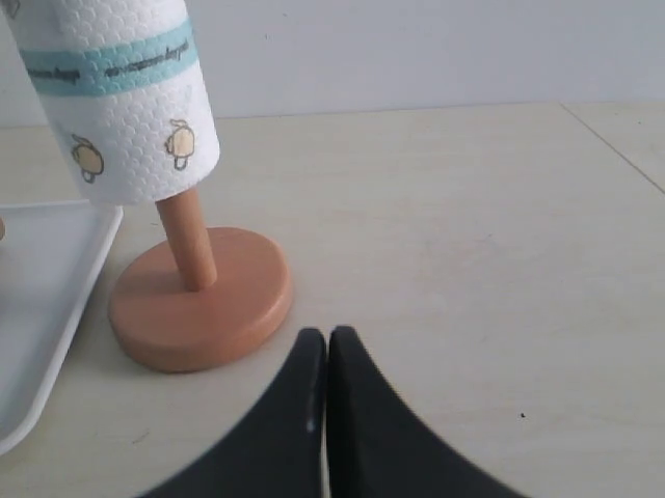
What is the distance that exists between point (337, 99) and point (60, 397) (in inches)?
18.60

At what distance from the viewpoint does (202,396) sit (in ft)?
1.031

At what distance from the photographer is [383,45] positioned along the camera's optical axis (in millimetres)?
623

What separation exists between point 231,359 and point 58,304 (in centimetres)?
14.5

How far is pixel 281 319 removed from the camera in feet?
1.149

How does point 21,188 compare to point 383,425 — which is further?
point 21,188

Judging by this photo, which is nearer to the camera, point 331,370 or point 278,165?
point 331,370

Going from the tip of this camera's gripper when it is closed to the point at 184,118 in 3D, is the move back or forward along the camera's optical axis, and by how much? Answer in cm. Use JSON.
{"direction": "forward", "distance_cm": 12.9}

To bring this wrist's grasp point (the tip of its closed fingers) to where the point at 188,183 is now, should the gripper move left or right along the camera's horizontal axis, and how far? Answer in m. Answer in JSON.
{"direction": "left", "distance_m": 0.074}

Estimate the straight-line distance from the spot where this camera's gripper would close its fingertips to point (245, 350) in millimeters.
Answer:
228

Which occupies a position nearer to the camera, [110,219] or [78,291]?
[78,291]

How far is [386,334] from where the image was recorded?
0.352 m

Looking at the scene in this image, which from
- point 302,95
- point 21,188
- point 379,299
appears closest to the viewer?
point 379,299

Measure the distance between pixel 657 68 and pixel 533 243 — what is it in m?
0.412

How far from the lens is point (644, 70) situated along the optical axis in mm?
671

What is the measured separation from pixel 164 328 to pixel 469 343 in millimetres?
200

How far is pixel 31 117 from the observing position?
0.649m

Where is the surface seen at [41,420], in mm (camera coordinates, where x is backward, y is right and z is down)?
(-303, -170, 113)

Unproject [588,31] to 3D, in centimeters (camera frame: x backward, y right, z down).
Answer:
(-63.1, 31.4, -24.1)

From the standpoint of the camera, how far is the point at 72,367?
0.335 m

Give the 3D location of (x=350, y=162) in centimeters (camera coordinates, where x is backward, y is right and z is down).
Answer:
(-56.2, 2.2, -7.3)

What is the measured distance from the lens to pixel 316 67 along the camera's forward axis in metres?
0.634

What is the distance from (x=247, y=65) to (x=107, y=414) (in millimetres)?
446

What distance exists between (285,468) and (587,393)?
0.301 m

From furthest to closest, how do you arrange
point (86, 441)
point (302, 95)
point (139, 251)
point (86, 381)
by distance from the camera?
point (302, 95) → point (139, 251) → point (86, 381) → point (86, 441)

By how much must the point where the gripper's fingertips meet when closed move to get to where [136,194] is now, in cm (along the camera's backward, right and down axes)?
(-13.3, -9.5, -4.9)

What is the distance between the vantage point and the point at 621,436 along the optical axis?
11.29 inches
